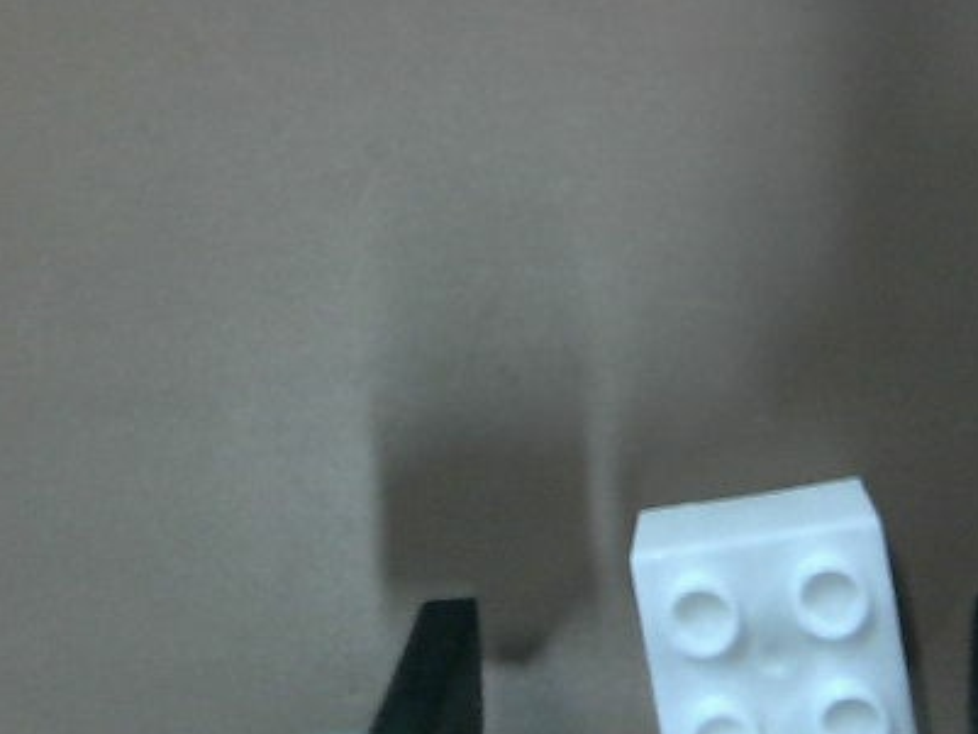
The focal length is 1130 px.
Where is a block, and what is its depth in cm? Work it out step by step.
Pixel: (764, 591)
Edge pixels: (647, 658), (895, 619)
Size in pixels = sqrt((895 - 647)**2 + (658 - 619)**2) = 251 px
Physical size ~ 3.3 cm
Distance from the camera = focal length * physical size / size in pixels = 1130 * 3.3 / 251 = 14.9 cm
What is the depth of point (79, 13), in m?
0.166
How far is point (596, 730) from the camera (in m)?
0.169
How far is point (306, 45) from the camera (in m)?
0.164
